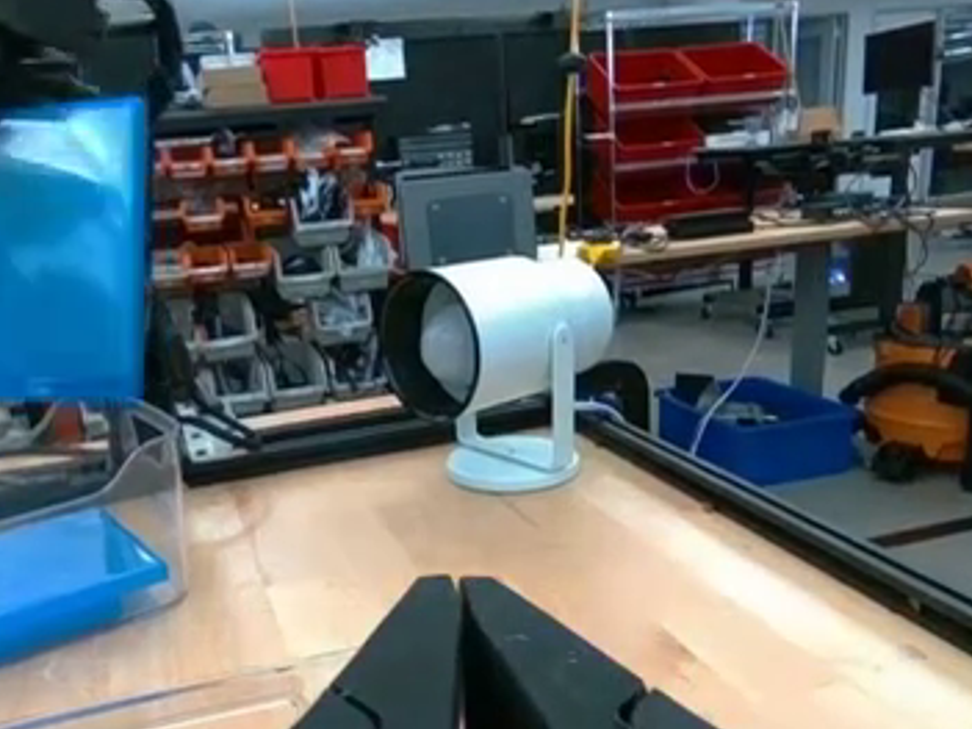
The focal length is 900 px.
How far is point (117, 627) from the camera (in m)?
0.515
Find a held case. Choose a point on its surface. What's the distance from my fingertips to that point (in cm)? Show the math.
Where the fingertips would meet: at (459, 606), depth ≈ 10.9 cm
Held case: at (54, 242), depth ≈ 53.2 cm
Ahead = object depth - fingertip depth = 53.2 - 10.9 = 42.3 cm
Right of the fingertips ≈ -20.0 cm
Down from the fingertips ≈ -14.4 cm
Distance = √(ahead² + right² + down²) = √(42.3² + (-20.0)² + (-14.4)²) = 49.0 cm
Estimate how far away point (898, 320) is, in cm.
259.3
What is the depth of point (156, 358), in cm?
70.2
